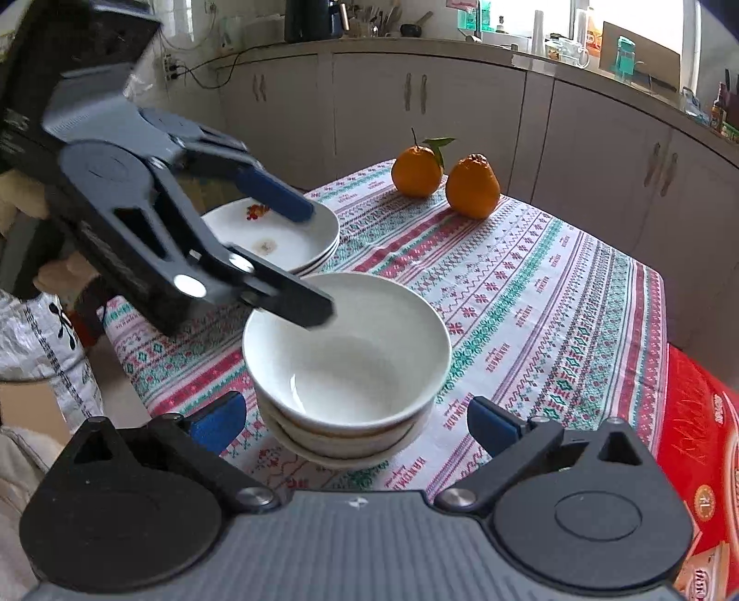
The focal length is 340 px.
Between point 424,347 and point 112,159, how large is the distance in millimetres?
173

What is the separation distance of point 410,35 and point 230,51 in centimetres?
95.2

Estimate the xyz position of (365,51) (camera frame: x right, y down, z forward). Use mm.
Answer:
(26, -958, 968)

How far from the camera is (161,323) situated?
0.308 feet

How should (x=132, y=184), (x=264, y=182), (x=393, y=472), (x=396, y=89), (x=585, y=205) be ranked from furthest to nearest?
(x=396, y=89)
(x=585, y=205)
(x=393, y=472)
(x=264, y=182)
(x=132, y=184)

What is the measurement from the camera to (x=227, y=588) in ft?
0.11

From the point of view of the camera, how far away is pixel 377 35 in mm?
1140

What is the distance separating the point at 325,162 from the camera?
1.43 m

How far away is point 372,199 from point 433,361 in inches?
15.79

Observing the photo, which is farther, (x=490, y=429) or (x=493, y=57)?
(x=493, y=57)

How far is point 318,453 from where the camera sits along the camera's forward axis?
0.550 ft

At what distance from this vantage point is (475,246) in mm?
419

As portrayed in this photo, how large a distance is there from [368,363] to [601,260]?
0.44m

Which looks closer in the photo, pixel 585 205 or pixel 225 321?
pixel 225 321

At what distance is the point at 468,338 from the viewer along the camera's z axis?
12.13 inches

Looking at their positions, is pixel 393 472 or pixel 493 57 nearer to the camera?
pixel 393 472

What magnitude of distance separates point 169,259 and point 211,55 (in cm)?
200.6

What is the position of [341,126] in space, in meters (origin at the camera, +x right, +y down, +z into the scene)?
(-0.067, -0.784, 1.257)

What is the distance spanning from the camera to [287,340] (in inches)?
7.16

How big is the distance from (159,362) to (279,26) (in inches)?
65.73

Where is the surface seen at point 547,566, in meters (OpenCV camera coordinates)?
(0.027, 0.036, 0.034)

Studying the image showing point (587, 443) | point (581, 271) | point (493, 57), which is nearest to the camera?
point (587, 443)

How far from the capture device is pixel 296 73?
1193 millimetres
